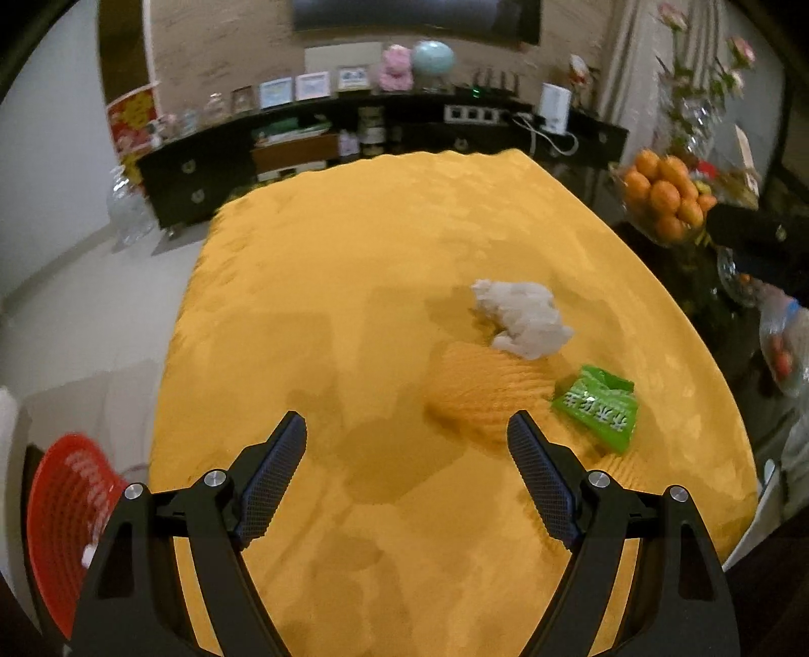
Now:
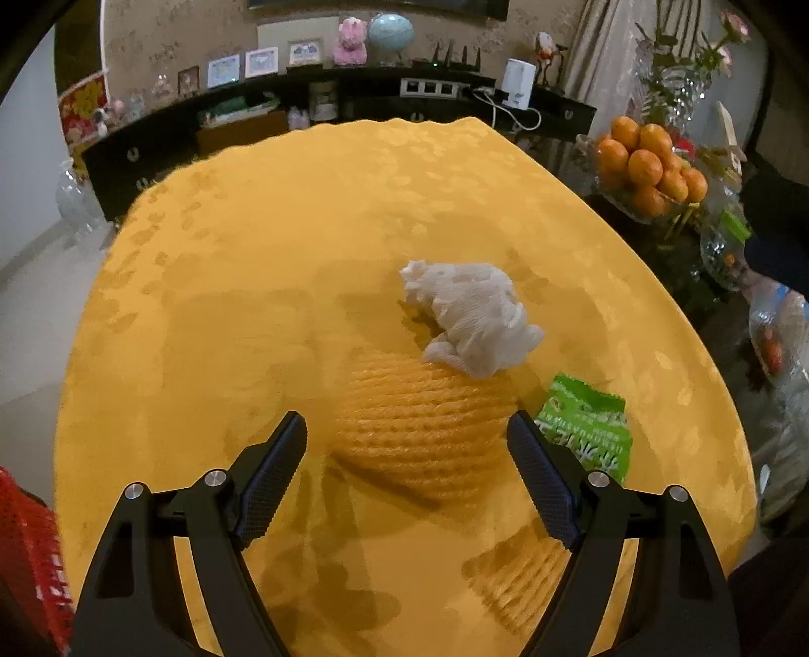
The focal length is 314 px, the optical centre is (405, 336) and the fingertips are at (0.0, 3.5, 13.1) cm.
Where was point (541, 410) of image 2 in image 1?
[572, 385]
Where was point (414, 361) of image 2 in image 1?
[485, 348]
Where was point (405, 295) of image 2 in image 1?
[476, 304]
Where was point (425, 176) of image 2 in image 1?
[480, 207]
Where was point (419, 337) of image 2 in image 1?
[486, 334]
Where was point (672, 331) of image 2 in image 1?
[680, 340]
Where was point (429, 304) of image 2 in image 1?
[495, 310]
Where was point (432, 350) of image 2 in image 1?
[497, 341]
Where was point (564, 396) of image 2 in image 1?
[589, 379]
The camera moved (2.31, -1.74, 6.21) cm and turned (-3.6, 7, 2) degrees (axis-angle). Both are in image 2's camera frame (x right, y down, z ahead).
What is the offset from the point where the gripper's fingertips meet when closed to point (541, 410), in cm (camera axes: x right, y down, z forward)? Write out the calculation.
In image 1: (572, 385)
Lens distortion: noticeable, but triangulation still works here
Corrected for the turn = (572, 385) rotated by (3.6, -7, -2) degrees = (526, 358)
Disparity in y = 358 − 410 = -52 px
Pixels from centre = 358 − 336 = 22 px
Depth = (focal length × move down − pixels from centre × move ahead) / disparity = (314 × (-1.74) − 22 × 6.21) / (-52) = (-546.36 − 136.62) / (-52) = -682.98 / (-52) = 13.1 cm
Right of the camera ≈ 6.2 cm
Down from the camera ≈ 3.4 cm
From the fingertips = (right, down, depth) − fingertips = (6.2, 3.4, 13.1) − (0.0, 3.5, 13.1) = (6.2, -0.1, 0.0) cm
If I closed now, would that point be between the fingertips? no
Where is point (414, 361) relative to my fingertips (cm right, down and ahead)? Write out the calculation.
In image 1: (485, 348)
Lens distortion: small
Corrected for the turn = (485, 348) rotated by (3.6, -7, -2) degrees = (445, 326)
Disparity in y = 326 − 361 = -35 px
Pixels from centre = 326 − 336 = -10 px
Depth = (focal length × move down − pixels from centre × move ahead) / disparity = (314 × (-1.74) − (-10) × 6.21) / (-35) = (-546.36 − (-62.1)) / (-35) = -484.26 / (-35) = 13.8 cm
Right of the camera = (x − centre x) × depth / focal length = (414 − 405) × 13.8 / 314 = 0.4 cm
Down from the camera = (y − centre y) × depth / focal length = (361 − 336) × 13.8 / 314 = 1.1 cm
From the fingertips = (right, down, depth) − fingertips = (0.4, 1.1, 13.8) − (0.0, 3.5, 13.1) = (0.4, -2.4, 0.7) cm
If I closed now, would that point be between the fingertips? no
